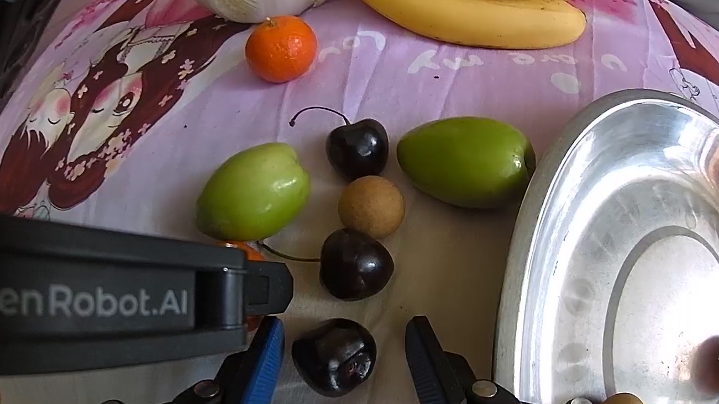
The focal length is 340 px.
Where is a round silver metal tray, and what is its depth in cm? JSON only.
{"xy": [546, 266], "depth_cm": 11.1}
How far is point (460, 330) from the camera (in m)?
0.123
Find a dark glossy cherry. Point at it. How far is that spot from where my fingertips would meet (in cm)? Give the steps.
Where the fingertips would meet: pixel (344, 328), depth ≈ 12.9 cm
Dark glossy cherry: pixel (334, 357), depth ≈ 11.0 cm
Ahead = object depth − fingertip depth = 11.0 − 12.9 = -1.9 cm
Right of the fingertips ≈ -0.3 cm
Down from the fingertips ≈ 0.5 cm
Total distance = √(ahead² + right² + down²) = √((-1.9)² + (-0.3)² + 0.5²) = 2.0 cm
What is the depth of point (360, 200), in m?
0.133
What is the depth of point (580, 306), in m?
0.115
